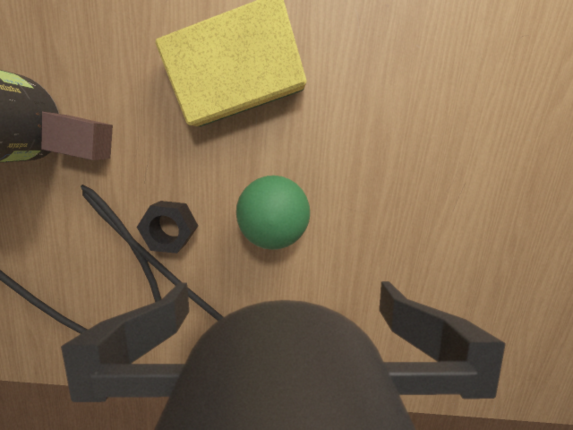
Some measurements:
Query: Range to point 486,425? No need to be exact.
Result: 1466 mm.
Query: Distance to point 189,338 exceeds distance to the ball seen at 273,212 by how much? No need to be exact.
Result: 89 mm.
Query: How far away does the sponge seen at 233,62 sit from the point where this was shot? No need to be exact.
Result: 198 mm.
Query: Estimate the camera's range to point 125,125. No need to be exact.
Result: 234 mm.
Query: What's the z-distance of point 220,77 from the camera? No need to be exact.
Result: 201 mm.
